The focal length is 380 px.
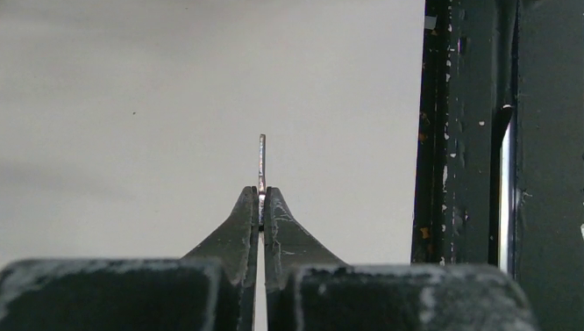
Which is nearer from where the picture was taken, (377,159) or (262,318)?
(262,318)

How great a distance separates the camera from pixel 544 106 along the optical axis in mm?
341

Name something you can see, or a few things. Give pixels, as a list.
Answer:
- thin metal key [263, 161]

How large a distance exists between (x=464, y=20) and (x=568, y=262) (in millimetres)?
228

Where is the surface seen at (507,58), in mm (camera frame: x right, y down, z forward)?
(193, -97, 346)

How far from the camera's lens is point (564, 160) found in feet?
1.11

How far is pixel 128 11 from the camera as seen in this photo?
35.0 cm

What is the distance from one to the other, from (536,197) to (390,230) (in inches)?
4.98

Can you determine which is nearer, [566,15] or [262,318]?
[262,318]

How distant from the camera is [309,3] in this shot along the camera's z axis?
1.152ft

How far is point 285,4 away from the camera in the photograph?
1.151ft

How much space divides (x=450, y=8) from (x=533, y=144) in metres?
0.14

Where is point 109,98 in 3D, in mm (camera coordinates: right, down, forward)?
(-174, -63, 345)

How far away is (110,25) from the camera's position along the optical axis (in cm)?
34.9

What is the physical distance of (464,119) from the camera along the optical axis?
34.3 cm

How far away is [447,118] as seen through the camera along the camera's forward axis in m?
0.34

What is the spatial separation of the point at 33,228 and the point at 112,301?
1.262 feet

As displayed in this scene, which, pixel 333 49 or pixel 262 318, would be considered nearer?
pixel 262 318
